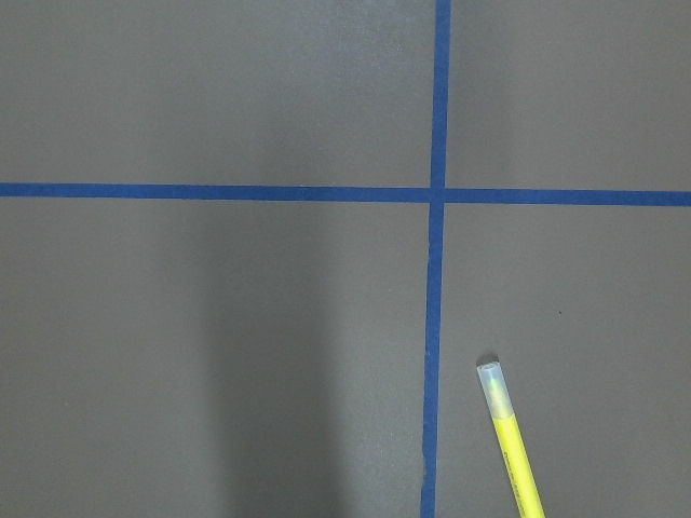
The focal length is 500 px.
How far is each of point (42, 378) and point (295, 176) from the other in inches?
9.35

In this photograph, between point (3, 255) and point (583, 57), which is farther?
point (3, 255)

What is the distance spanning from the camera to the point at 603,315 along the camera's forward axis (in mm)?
340

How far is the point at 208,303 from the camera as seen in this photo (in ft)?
1.16

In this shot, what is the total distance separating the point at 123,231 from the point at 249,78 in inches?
5.54

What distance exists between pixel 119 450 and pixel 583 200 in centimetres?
37.4

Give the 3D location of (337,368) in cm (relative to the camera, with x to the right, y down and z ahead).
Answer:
(-0.6, 7.9, 35.2)

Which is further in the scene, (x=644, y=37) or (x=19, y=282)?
(x=19, y=282)

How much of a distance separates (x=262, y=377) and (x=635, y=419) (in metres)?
0.26

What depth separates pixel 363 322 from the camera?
1.147 feet

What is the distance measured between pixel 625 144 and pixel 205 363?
327mm

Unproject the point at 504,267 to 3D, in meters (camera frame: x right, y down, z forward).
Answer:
(0.109, 0.007, 0.342)

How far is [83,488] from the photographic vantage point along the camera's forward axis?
14.44 inches

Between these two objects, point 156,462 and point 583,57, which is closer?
point 583,57

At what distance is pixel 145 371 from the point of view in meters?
0.36

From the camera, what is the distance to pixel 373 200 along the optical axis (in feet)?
1.13

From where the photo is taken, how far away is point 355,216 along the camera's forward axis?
1.135ft

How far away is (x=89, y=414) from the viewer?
36.4cm

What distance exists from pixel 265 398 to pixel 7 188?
240 mm

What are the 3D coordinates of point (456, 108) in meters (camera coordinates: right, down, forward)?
(0.075, -0.101, 0.339)

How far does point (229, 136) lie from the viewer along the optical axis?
0.35 meters
